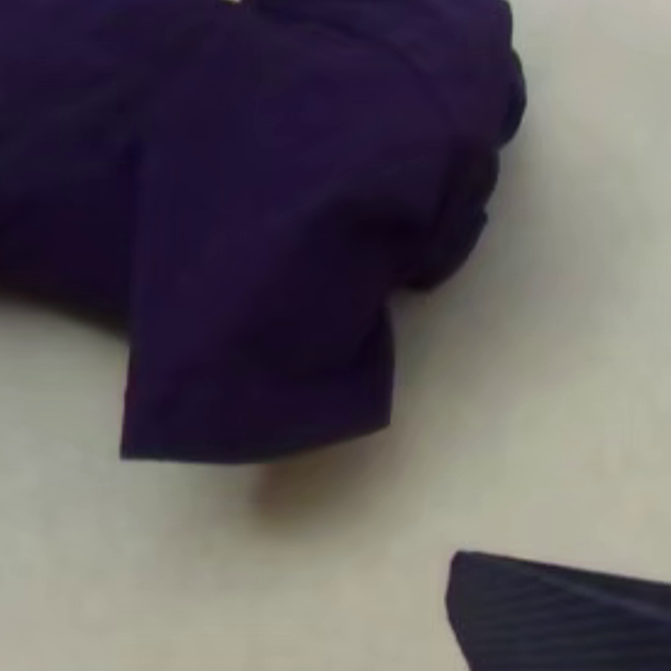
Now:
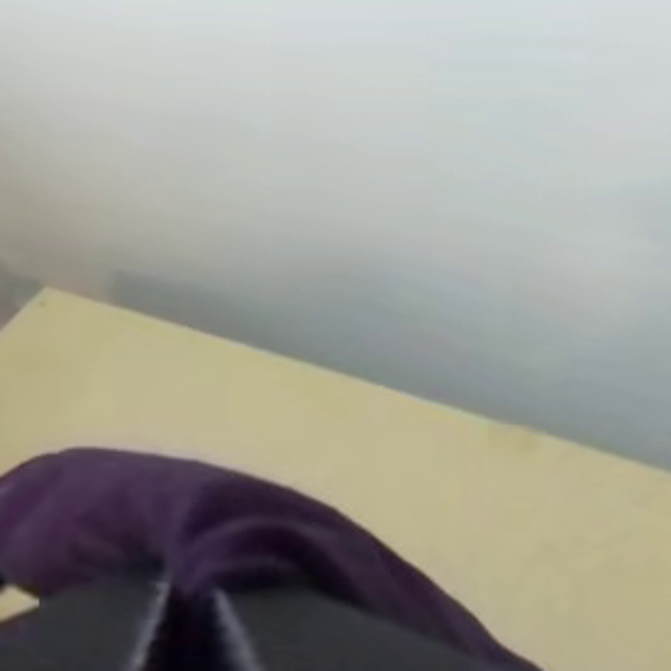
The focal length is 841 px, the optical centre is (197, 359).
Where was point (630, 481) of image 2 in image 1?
out of view
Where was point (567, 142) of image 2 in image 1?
out of view
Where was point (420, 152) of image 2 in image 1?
out of view
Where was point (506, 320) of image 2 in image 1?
out of view
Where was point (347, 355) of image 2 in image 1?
out of view
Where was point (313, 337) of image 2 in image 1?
out of view
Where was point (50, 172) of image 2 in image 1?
out of view
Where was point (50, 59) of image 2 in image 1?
out of view
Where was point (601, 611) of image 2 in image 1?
hidden
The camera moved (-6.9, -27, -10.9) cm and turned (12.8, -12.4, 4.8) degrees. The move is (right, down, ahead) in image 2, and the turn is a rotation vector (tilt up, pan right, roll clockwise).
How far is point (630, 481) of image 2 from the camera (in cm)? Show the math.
In image 1: out of view, so can't triangulate
Depth ≈ 56.3 cm
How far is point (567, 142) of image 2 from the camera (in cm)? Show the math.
In image 1: out of view, so can't triangulate
Depth ≈ 57.7 cm
